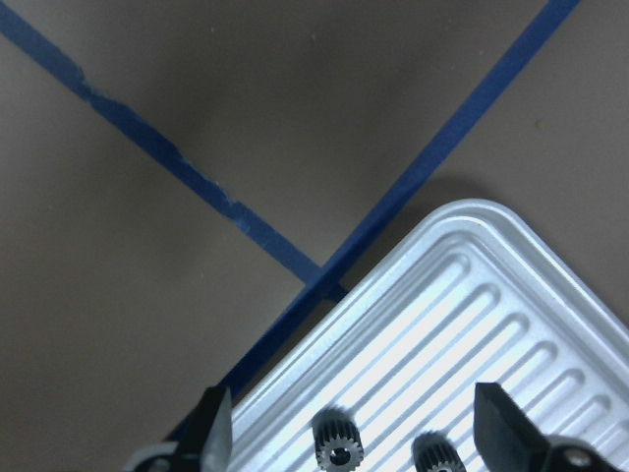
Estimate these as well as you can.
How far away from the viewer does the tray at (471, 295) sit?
0.203 meters
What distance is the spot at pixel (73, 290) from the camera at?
0.200 meters
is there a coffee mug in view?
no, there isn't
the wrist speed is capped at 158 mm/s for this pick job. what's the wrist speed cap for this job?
158 mm/s
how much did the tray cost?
i can't tell what it cost from a photo.
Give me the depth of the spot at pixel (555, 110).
0.193 meters
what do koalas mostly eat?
koalas mostly eat eucalyptus leaves.
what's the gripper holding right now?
it doesn't look like it's holding anything, the fingers are spread apart.
